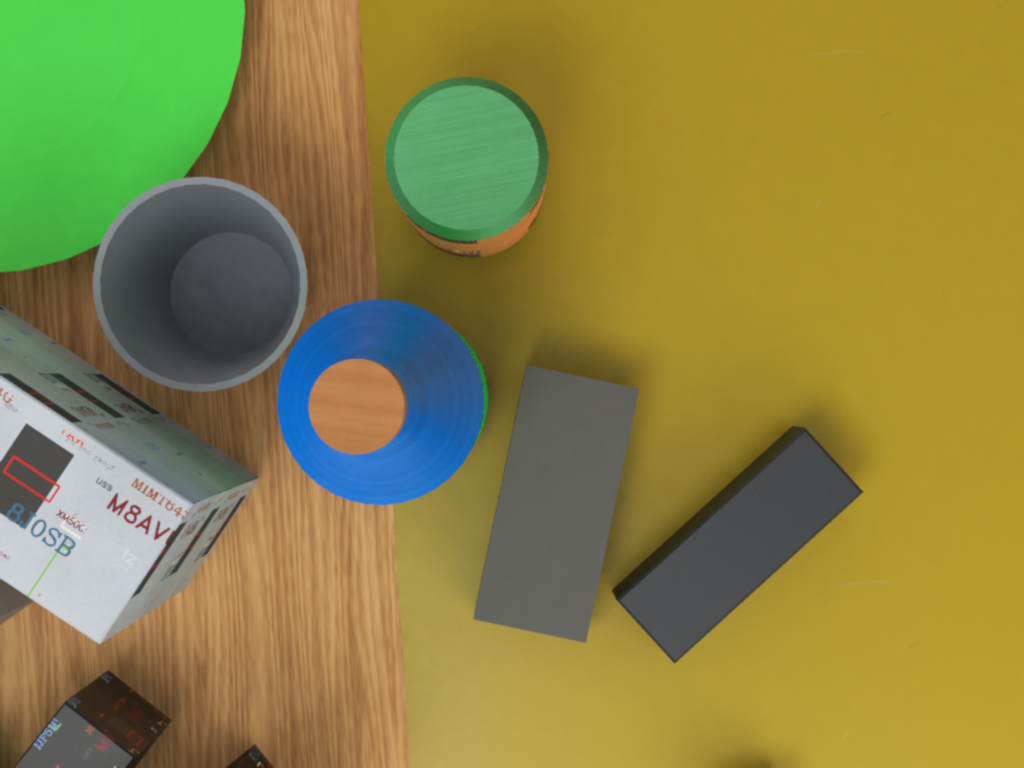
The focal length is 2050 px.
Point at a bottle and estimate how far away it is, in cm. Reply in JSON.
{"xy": [381, 401], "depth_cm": 63.9}
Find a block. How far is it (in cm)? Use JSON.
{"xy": [556, 503], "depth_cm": 90.2}
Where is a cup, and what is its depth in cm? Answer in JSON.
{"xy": [200, 284], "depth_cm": 93.6}
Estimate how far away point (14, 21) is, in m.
0.936
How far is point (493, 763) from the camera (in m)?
0.942
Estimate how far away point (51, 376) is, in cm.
82.3
